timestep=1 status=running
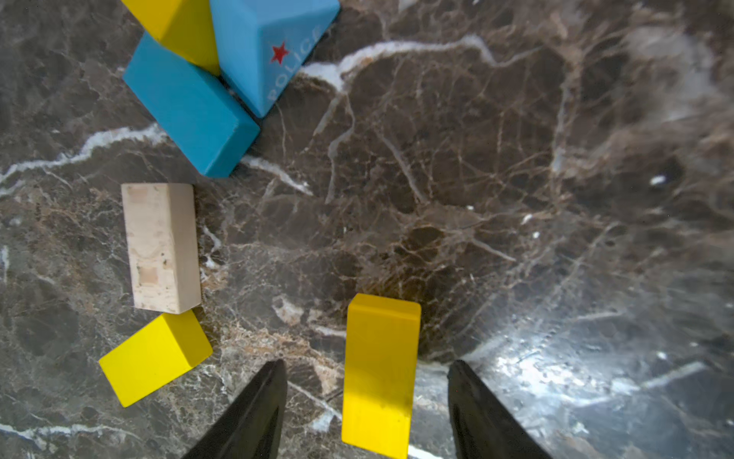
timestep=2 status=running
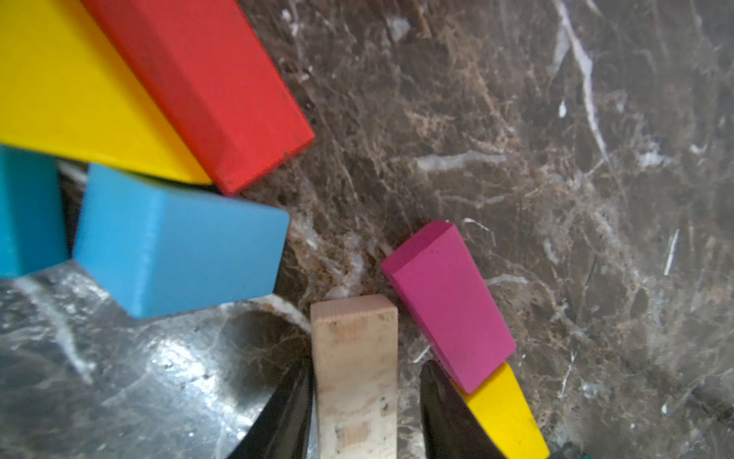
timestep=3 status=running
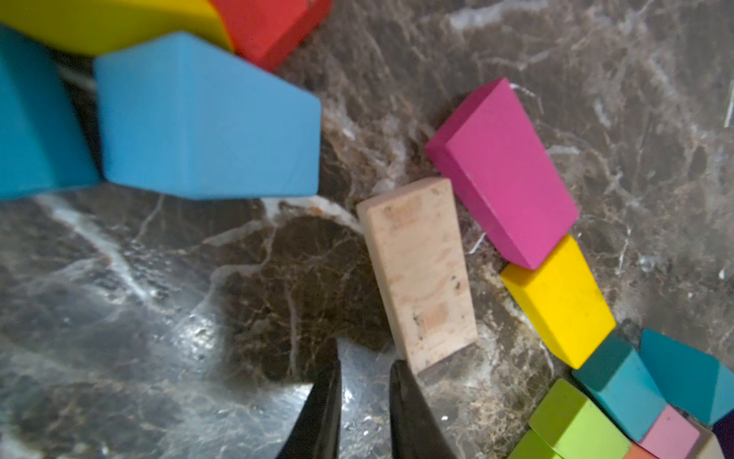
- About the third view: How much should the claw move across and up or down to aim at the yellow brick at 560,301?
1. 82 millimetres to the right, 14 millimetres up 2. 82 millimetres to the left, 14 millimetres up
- 1.
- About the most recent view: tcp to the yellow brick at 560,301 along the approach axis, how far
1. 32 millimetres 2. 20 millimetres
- 2.
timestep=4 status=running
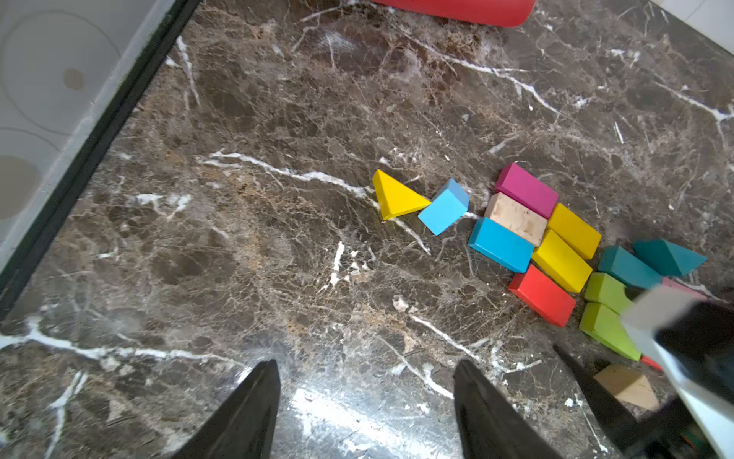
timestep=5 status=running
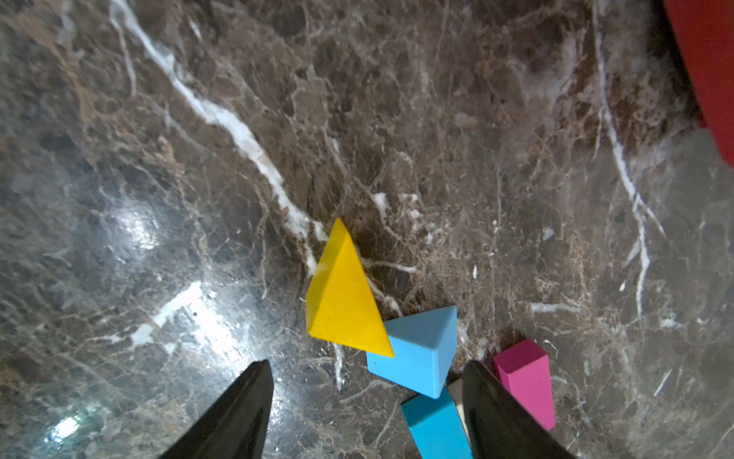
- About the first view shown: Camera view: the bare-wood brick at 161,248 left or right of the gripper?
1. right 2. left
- 2.
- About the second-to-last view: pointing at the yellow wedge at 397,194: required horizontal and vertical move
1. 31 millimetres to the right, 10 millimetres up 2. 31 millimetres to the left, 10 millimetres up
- 1.
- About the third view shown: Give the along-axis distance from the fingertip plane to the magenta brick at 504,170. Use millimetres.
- 23 millimetres
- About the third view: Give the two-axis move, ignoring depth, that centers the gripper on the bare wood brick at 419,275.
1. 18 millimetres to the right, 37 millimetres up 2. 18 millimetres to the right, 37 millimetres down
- 1.
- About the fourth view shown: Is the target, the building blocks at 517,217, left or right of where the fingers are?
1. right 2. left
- 1.
